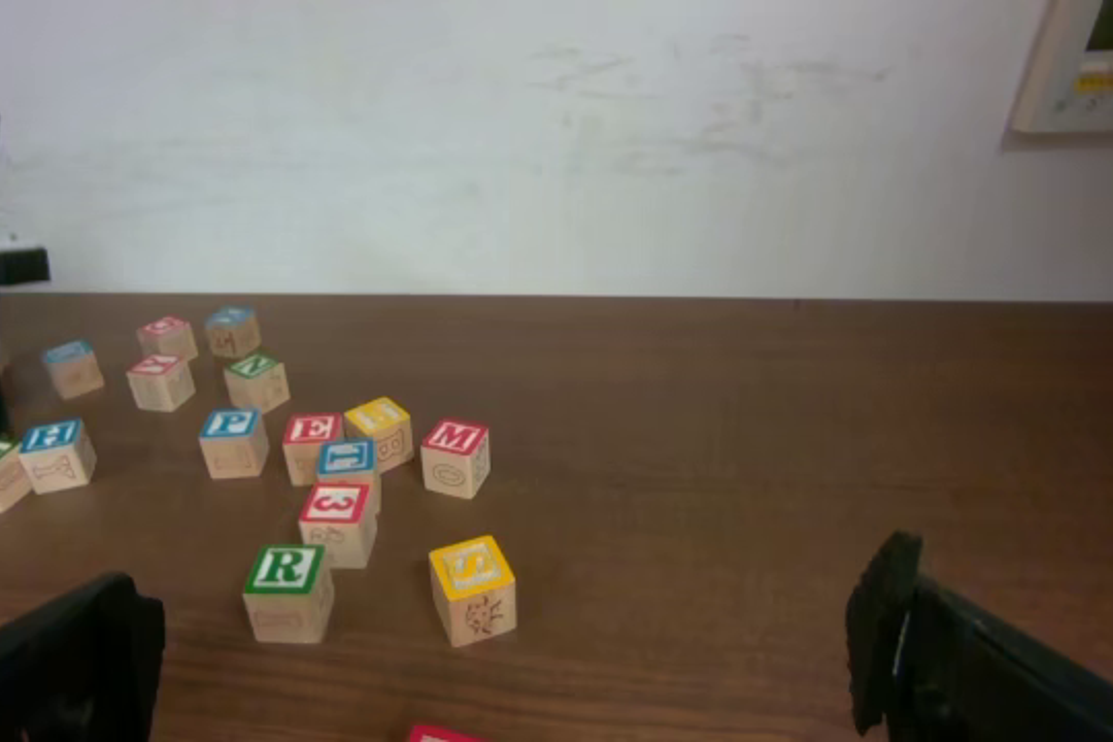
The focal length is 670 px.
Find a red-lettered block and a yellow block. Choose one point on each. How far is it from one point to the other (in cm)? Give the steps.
Red-lettered block: at (456, 446), depth ≈ 37.4 cm
Yellow block: at (473, 569), depth ≈ 29.2 cm
Difference across the image ≈ 4.6 cm
Depth difference = 37.4 − 29.2 = 8.2 cm
Total distance = √(difference across the image² + depth difference²) = √(4.6² + 8.2²) = 9.4 cm
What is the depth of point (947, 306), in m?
0.573
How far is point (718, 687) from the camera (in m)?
0.271
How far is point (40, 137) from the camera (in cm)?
61.8
